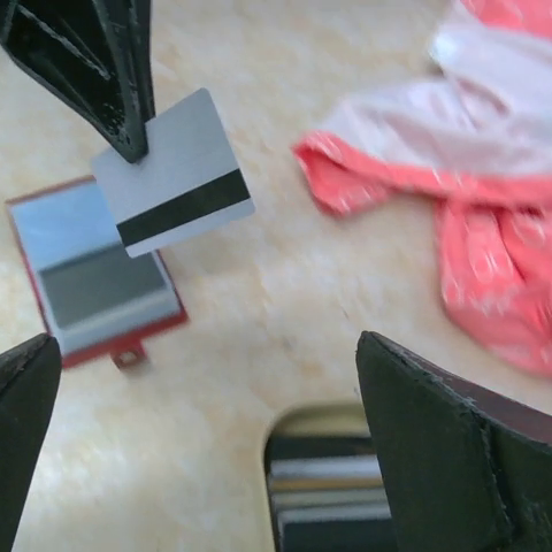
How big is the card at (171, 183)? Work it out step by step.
True size ≈ 5.4 cm
Endpoints: (147, 123), (193, 235)
Size in the image = √((193 − 147)² + (235 − 123)²) = 121 px
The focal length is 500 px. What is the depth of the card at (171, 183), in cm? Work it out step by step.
Distance = focal length × true size ÷ size in the image = 500 × 5.4 ÷ 121 = 22.3 cm
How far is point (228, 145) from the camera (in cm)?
20.5
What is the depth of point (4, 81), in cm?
48.6
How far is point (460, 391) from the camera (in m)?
0.10
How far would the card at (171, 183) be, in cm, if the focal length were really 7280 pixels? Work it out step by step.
Distance = focal length × true size ÷ size in the image = 7280 × 5.4 ÷ 121 = 324.9 cm
